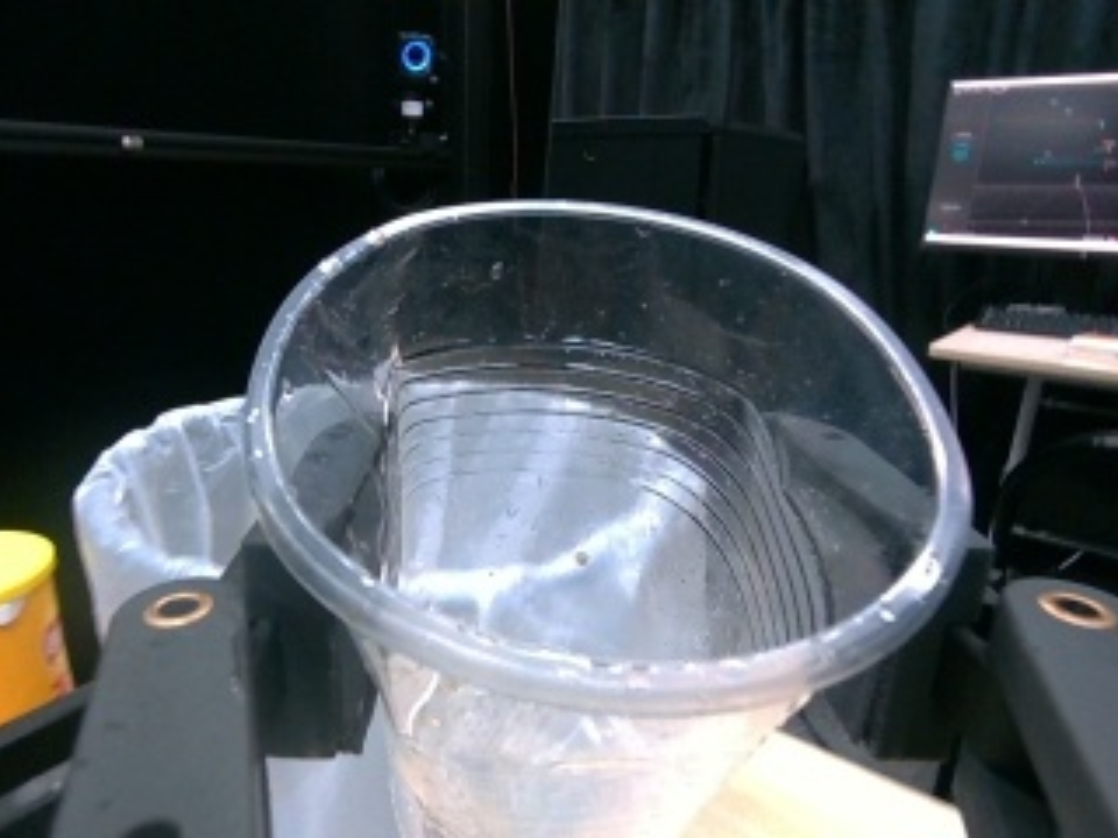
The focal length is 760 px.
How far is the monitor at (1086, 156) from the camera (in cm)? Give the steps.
Real size ~ 35.5 cm
Opposite edges: (1086, 75), (1086, 253)
Apparent size = 253 - 75 = 178 px
Depth = focal length * real size / apparent size = 760 * 35.5 / 178 = 151.6 cm
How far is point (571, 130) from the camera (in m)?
1.794
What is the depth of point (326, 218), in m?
1.435
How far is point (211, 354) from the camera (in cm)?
128.8
